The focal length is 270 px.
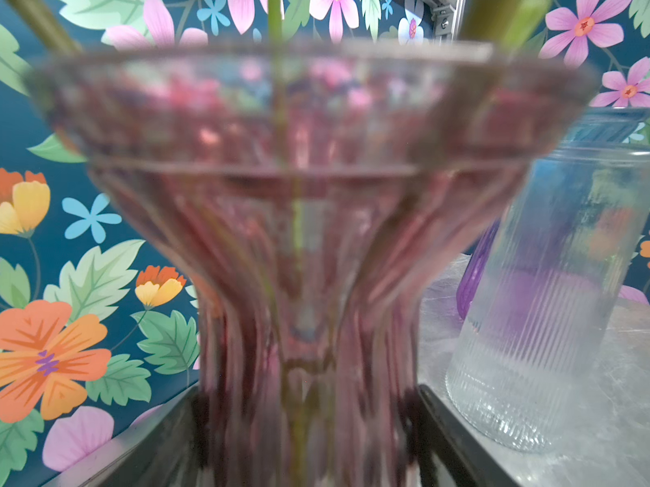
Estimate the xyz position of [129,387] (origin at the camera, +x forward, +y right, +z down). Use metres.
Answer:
(0.221, -0.166, 0.114)

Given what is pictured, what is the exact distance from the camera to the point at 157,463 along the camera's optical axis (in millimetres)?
58

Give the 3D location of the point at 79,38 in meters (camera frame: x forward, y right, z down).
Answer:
(0.161, -0.151, -0.118)

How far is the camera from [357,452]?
70mm

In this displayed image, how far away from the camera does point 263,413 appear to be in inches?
2.59

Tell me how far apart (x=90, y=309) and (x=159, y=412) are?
0.356 ft

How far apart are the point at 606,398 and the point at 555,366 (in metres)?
0.128

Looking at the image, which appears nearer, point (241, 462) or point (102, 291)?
point (241, 462)

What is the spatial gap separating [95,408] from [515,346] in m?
0.318

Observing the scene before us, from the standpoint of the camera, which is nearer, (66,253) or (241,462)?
(241,462)

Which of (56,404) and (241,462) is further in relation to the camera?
(56,404)

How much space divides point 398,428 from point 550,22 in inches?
23.14

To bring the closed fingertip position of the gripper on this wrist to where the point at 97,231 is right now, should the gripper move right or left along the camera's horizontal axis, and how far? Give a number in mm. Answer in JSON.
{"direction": "left", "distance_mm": 158}

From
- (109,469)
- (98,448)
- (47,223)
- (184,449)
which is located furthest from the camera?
(98,448)

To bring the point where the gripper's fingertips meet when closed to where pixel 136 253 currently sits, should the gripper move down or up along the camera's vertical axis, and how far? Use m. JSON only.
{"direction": "up", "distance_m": 0.045}

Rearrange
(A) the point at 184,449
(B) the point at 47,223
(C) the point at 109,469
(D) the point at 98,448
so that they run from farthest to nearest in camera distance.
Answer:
1. (D) the point at 98,448
2. (C) the point at 109,469
3. (B) the point at 47,223
4. (A) the point at 184,449

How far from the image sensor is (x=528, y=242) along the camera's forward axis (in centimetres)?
18.0

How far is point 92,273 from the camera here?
0.188 meters

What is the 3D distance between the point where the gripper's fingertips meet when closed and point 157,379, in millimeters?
217

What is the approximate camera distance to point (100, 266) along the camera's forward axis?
7.55 inches

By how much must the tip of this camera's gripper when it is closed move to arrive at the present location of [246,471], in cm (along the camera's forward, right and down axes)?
(-2.6, -1.4, 0.2)

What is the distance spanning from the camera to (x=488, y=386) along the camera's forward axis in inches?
8.53

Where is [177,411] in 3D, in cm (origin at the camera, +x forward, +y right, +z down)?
(7.2, -4.1, 4.3)

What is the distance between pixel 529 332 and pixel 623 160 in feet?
0.345

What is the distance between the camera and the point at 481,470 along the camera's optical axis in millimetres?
63

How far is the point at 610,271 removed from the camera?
17.2 cm

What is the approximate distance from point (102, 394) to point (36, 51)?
224 millimetres
